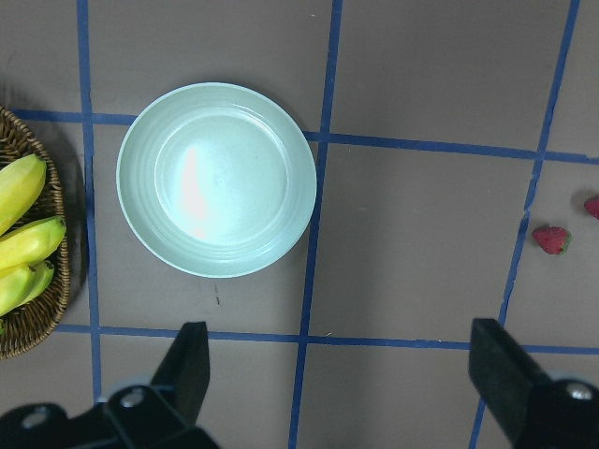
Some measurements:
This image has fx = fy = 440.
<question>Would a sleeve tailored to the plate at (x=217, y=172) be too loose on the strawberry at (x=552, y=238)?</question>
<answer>Yes</answer>
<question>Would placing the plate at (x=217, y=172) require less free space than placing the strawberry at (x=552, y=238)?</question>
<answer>No</answer>
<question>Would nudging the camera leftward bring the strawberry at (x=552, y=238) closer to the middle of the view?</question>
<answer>No</answer>
